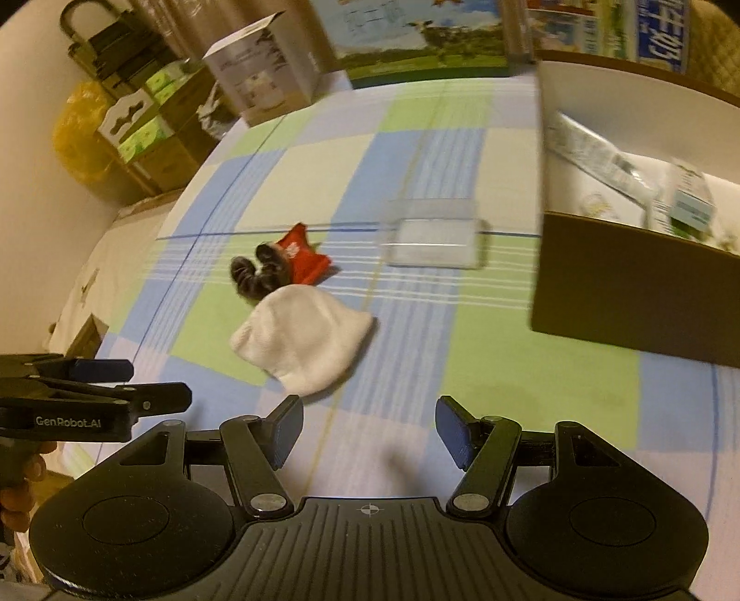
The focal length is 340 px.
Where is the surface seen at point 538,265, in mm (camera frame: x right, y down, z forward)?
(91, -30, 170)

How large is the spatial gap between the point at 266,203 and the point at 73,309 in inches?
53.90

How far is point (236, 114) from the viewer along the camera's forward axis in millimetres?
1018

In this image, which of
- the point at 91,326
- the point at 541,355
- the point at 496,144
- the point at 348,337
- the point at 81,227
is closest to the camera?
the point at 541,355

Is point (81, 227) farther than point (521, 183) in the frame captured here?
Yes

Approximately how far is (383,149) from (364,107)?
0.141 meters

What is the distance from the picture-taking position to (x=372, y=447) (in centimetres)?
23.1

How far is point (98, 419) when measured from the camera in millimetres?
112

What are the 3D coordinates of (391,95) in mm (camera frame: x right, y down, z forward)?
(34, -350, 458)

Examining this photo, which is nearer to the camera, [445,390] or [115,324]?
[445,390]

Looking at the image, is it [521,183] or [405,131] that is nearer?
[521,183]

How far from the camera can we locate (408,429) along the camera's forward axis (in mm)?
229

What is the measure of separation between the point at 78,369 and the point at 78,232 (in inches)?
64.33

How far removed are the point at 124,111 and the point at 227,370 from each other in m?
1.509

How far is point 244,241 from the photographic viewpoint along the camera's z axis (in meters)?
0.392

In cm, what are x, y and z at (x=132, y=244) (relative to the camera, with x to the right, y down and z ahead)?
(-93.6, -30.0, 111.3)

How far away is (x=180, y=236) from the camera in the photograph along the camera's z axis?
0.458 meters

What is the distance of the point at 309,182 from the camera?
0.406 m

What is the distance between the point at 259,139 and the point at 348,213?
310mm

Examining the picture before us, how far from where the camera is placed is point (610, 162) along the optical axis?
248 mm

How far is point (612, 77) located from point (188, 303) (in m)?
0.523

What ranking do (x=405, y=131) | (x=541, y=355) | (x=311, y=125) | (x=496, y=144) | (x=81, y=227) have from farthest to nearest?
(x=81, y=227)
(x=311, y=125)
(x=405, y=131)
(x=496, y=144)
(x=541, y=355)

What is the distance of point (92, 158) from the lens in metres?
1.020
